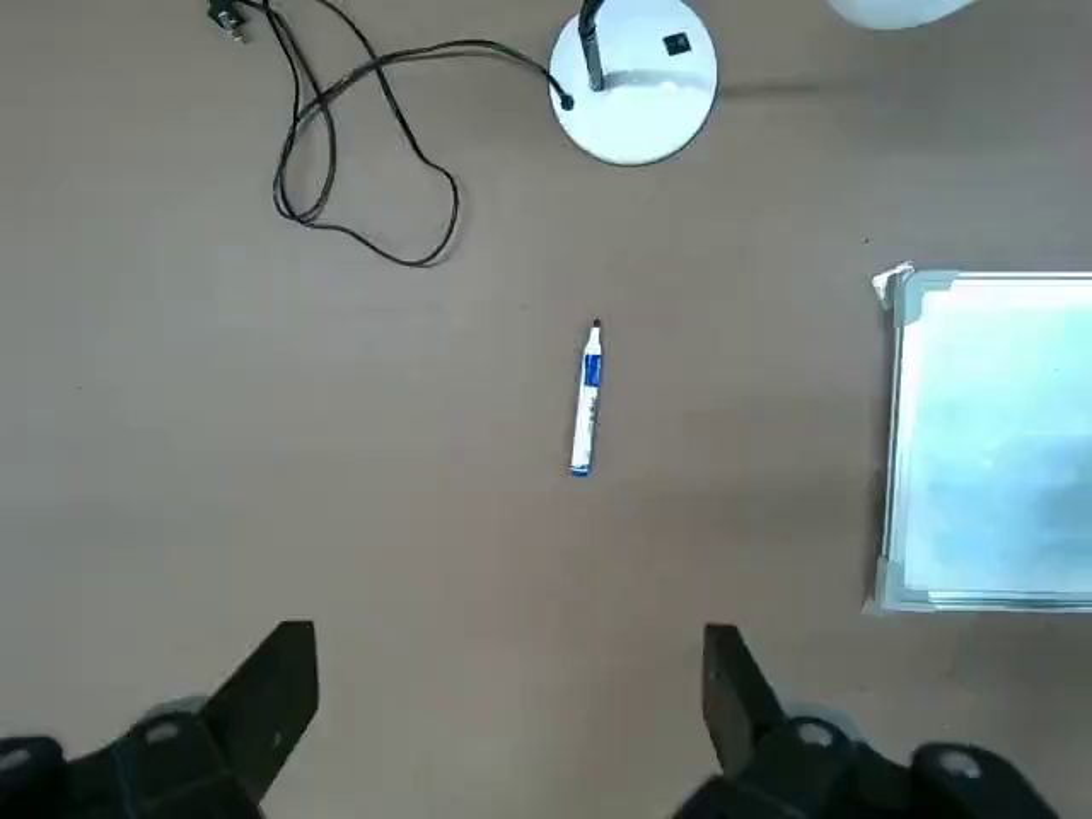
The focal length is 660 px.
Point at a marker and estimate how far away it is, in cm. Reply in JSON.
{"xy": [592, 350], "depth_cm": 57.5}
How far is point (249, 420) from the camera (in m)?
0.606
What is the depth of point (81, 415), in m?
0.613
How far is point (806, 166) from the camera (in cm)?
56.0
